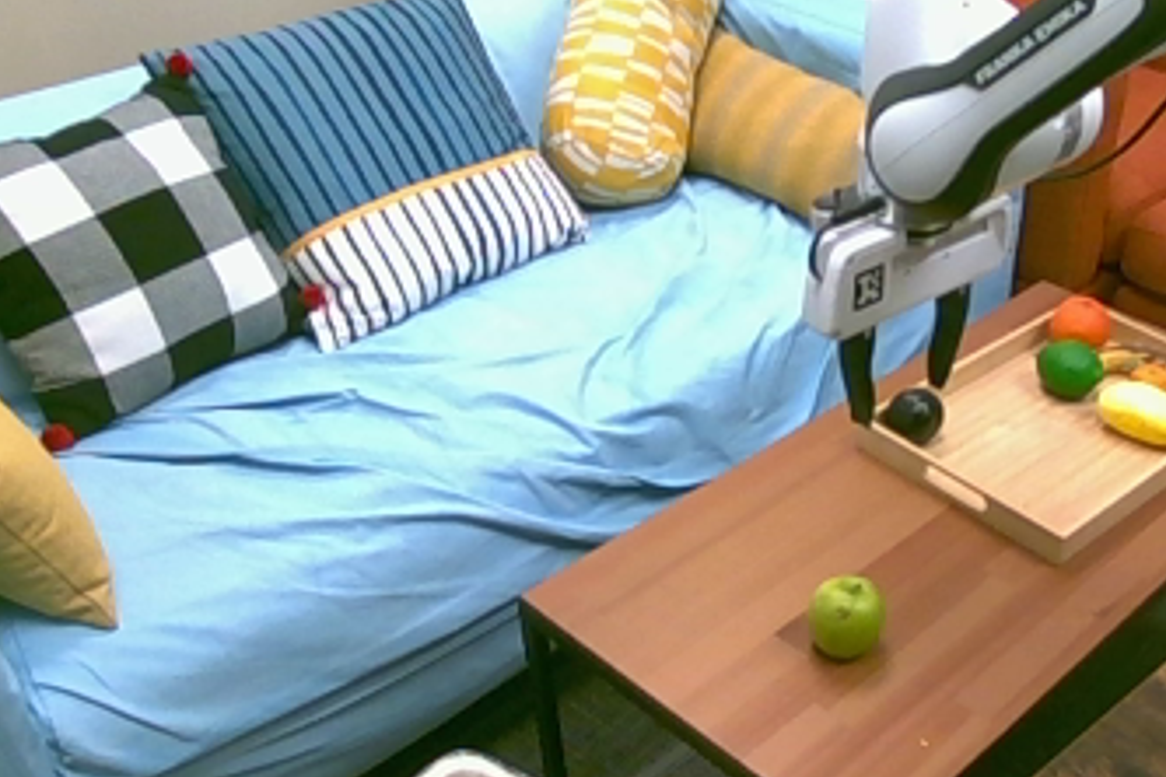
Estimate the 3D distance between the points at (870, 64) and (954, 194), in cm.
15.8
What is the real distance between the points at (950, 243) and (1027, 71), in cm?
27.7
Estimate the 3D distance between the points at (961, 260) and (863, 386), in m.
0.125
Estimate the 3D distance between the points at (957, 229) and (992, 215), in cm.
3.8
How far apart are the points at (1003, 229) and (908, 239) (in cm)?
11.3
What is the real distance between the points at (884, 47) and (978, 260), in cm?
21.5
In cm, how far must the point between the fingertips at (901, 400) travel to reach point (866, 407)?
5.2
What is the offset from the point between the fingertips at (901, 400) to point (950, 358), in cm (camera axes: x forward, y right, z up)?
0.3, 4.1, 3.5
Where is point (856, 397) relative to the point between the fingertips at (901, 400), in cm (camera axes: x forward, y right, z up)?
-3.8, -3.9, 0.2
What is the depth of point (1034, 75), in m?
0.805
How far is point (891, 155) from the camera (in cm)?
87.3
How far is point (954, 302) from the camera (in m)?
1.119
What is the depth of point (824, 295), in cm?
101.2
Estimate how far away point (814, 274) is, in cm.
101.5
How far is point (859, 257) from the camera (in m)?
1.005
